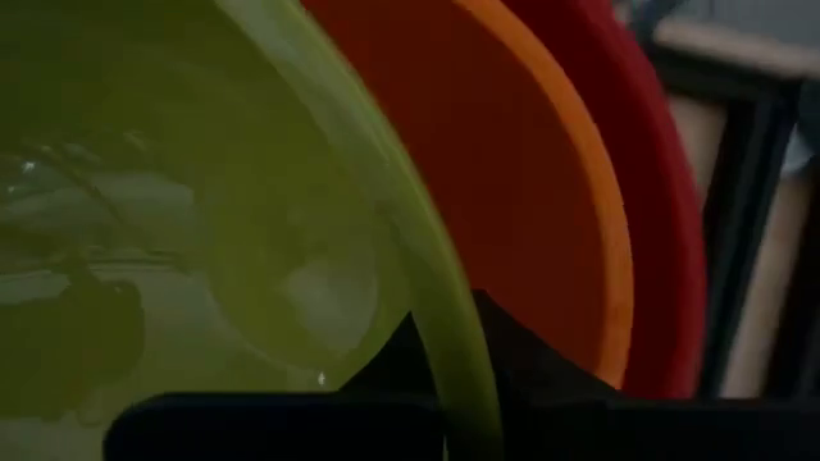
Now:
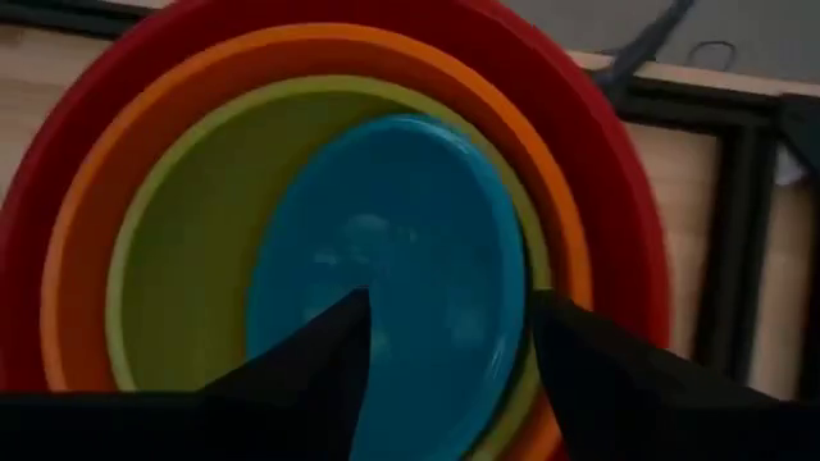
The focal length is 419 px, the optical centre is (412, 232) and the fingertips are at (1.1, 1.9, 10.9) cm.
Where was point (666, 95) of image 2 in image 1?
[679, 59]
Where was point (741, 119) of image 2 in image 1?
[755, 95]
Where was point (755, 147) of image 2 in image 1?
[766, 130]
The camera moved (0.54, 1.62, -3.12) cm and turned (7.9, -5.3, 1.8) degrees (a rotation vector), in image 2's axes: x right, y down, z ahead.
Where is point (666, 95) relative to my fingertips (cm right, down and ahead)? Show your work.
Match in image 1: (679, 59)
Lens distortion: small
Without the rotation = (679, 59) rotated by (-7.9, 5.3, -1.8) degrees = (717, 106)
Disparity in x = 717 - 666 = 51 px
Pixels from centre = 717 - 412 = 305 px
Depth = (focal length * move right - pixels from centre * move ahead) / disparity = (419 * 0.54 - 305 * (-3.12)) / 51 = (226.26 - (-951.6)) / 51 = 1177.86 / 51 = 23.1 cm
Right of the camera: about 14.2 cm
Down from the camera: about -7.7 cm
Offset = (right, down, depth) - fingertips = (14.2, -7.7, 23.1) - (1.1, 1.9, 10.9) = (13.1, -9.6, 12.2) cm
Between the fingers? no
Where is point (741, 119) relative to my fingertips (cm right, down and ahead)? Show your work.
Match in image 1: (755, 95)
Lens distortion: small
Without the rotation = (755, 95) rotated by (-7.9, 5.3, -1.8) degrees = (806, 136)
Disparity in x = 806 - 741 = 65 px
Pixels from centre = 806 - 412 = 394 px
Depth = (focal length * move right - pixels from centre * move ahead) / disparity = (419 * 0.54 - 394 * (-3.12)) / 65 = (226.26 - (-1229.28)) / 65 = 1455.54 / 65 = 22.4 cm
Right of the camera: about 17.8 cm
Down from the camera: about -6.2 cm
Offset = (right, down, depth) - fingertips = (17.8, -6.2, 22.4) - (1.1, 1.9, 10.9) = (16.7, -8.1, 11.5) cm
Between the fingers? no
